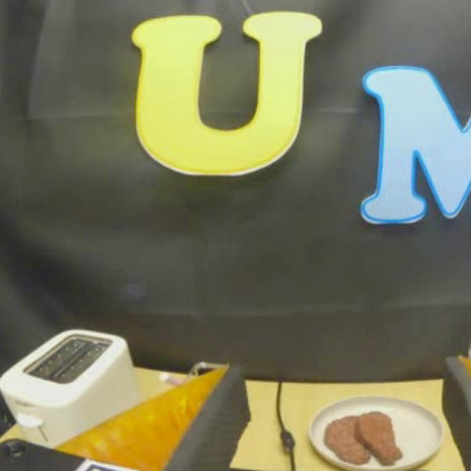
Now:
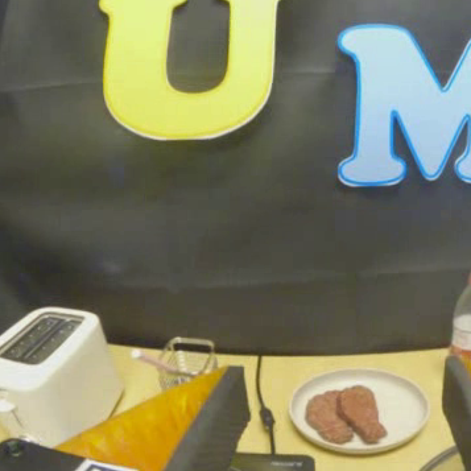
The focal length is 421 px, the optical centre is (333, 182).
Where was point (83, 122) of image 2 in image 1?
[115, 153]
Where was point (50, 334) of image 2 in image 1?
[78, 355]
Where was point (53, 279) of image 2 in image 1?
[81, 303]
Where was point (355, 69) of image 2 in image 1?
[379, 109]
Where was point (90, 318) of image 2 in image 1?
[118, 342]
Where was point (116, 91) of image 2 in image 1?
[149, 126]
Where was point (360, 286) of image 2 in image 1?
[380, 318]
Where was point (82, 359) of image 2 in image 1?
[109, 380]
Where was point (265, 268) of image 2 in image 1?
[289, 299]
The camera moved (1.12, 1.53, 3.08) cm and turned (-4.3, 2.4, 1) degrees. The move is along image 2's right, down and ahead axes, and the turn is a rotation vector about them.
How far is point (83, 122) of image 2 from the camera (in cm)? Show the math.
In image 1: (115, 153)
Lens distortion: too large to triangulate
Depth: about 63.4 cm
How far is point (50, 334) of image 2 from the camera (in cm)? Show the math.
In image 1: (78, 355)
Lens distortion: too large to triangulate
Depth: about 46.4 cm
